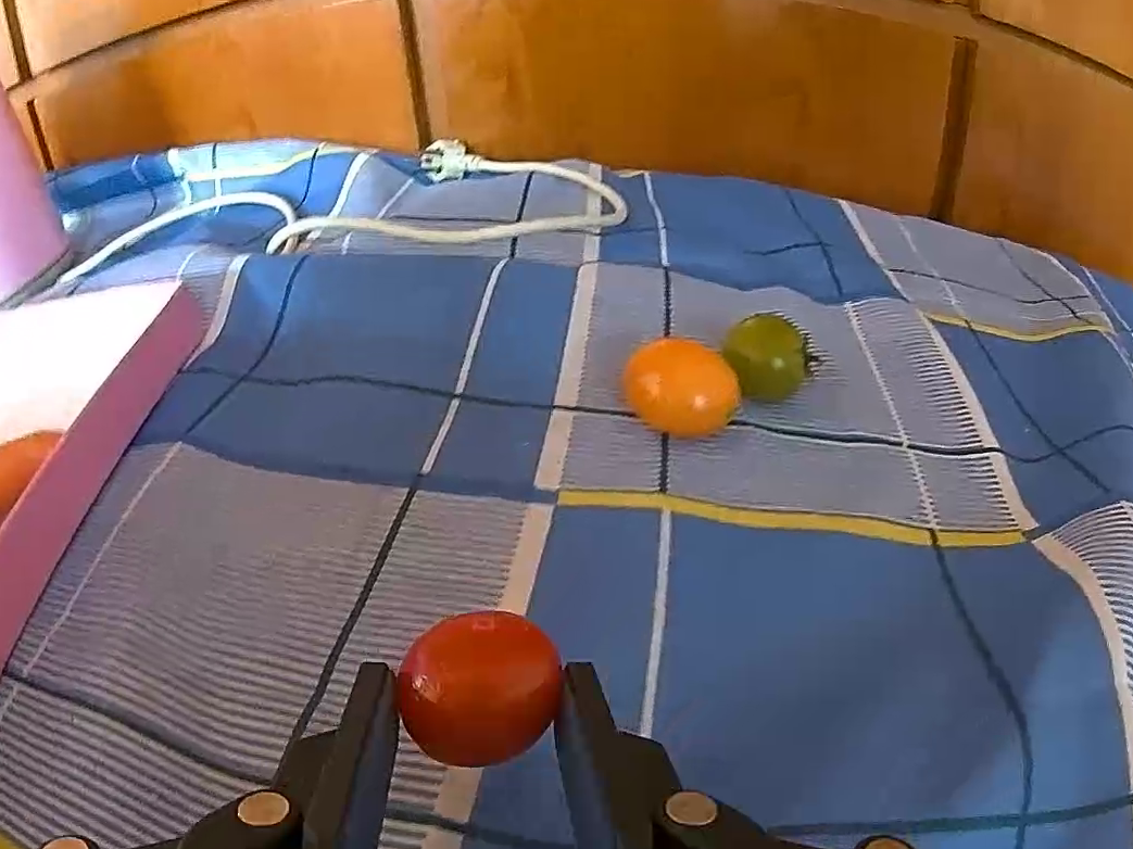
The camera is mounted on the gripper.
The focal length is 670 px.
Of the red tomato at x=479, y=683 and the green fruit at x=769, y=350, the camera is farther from the green fruit.
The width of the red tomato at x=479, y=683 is three centimetres.
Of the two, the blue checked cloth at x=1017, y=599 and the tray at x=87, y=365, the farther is the tray.
